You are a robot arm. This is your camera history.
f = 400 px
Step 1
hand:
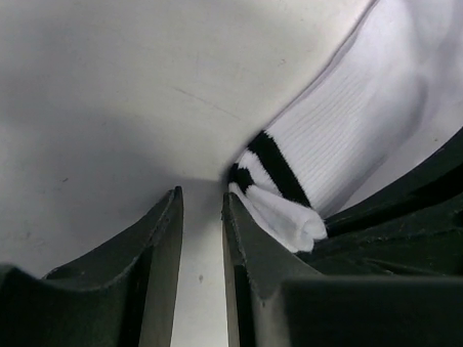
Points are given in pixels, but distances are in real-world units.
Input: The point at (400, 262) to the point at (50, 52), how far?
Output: 15.0 cm
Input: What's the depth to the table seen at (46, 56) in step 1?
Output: 10.7 cm
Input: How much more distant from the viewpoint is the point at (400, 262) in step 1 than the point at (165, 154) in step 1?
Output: 2.4 cm
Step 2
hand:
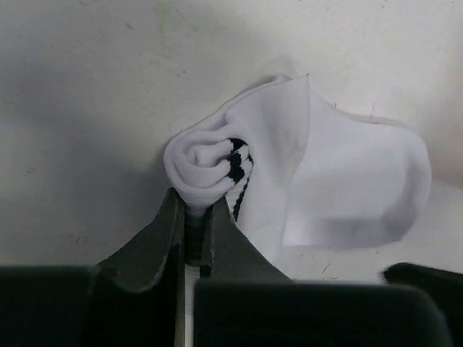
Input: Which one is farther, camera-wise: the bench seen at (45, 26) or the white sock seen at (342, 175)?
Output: the white sock
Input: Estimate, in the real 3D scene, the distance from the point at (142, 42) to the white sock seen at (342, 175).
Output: 14.1 cm
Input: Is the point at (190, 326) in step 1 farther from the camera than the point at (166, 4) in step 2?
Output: yes
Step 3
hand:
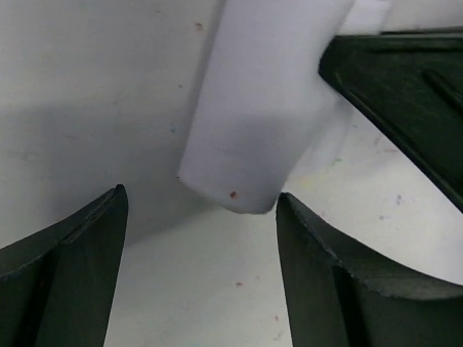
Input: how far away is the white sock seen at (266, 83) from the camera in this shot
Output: 13.5 cm
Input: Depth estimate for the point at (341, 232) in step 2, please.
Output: 25.2 cm
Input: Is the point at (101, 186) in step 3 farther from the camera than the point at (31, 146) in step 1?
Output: yes
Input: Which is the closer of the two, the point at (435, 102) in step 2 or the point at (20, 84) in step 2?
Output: the point at (20, 84) in step 2
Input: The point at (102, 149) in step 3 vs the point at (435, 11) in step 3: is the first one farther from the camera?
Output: no
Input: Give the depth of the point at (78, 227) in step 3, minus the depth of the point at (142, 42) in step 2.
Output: -2.8 cm
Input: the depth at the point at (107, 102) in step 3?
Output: 13.8 cm
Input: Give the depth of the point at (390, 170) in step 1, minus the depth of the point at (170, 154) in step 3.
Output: 6.9 cm
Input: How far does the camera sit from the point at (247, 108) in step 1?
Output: 15.5 cm
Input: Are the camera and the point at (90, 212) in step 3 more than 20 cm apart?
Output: no
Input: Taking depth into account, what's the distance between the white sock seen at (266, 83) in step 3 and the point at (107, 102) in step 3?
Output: 5.6 cm
